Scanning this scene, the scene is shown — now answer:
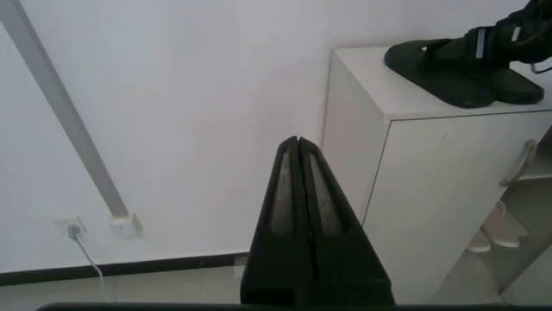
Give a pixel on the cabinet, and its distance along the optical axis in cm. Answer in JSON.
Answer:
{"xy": [432, 173], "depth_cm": 41.1}

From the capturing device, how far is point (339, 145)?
0.56m

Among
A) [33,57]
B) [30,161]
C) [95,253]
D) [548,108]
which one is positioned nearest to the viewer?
[548,108]

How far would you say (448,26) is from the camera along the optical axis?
0.58m

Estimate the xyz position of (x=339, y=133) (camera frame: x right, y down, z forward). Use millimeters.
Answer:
(127, -49, 555)

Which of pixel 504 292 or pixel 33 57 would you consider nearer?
pixel 33 57

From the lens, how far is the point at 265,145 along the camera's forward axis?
0.70 metres

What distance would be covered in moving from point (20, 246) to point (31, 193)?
0.25 meters

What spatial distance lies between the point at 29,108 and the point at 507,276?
124.8 centimetres

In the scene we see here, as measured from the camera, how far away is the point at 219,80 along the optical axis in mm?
596

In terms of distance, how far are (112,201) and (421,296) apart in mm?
845

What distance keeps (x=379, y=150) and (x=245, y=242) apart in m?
0.64

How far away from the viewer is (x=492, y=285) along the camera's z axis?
0.81m

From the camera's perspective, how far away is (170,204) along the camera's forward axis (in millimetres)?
787

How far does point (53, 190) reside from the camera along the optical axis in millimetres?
723

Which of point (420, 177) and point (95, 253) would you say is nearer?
point (420, 177)

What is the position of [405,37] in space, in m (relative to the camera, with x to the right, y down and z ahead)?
(0.274, -0.251, 0.584)

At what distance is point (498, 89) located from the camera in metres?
0.36
